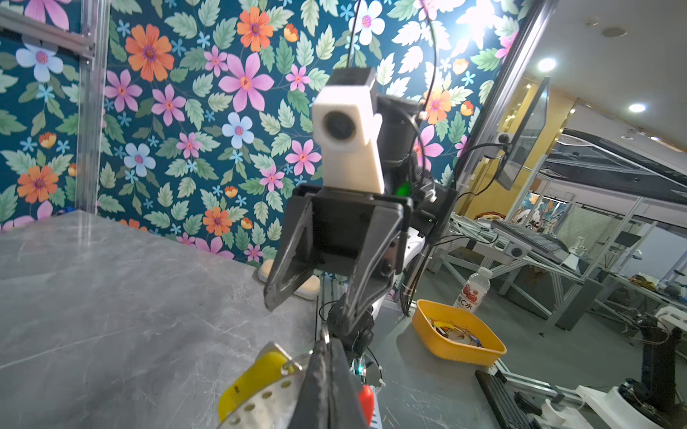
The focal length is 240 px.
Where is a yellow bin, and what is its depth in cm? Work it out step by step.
Location: (449, 350)
Opposite edges: (413, 324), (505, 346)
Size in pixels = sqrt((505 - 413)^2 + (346 - 324)^2) = 95 px
True size ≈ 25.6 cm
Distance = focal length * true size / size in pixels = 240 * 25.6 / 95 = 64.7 cm
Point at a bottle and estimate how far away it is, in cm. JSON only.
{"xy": [478, 285], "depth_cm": 80.2}
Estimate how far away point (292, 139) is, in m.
0.68
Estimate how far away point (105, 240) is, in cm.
59.6
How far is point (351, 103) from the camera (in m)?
0.14
